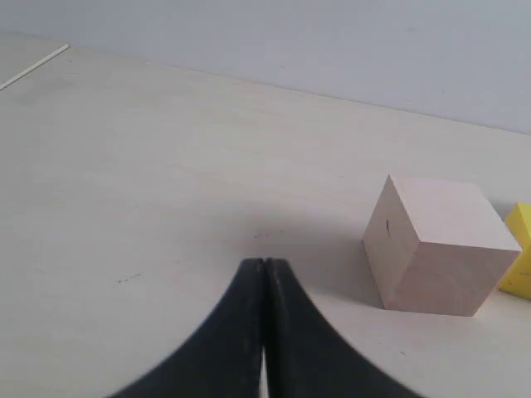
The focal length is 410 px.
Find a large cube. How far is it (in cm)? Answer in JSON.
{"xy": [439, 244], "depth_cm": 29.0}
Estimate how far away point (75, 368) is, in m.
0.260
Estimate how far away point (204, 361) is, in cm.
6.8
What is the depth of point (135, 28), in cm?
64.6
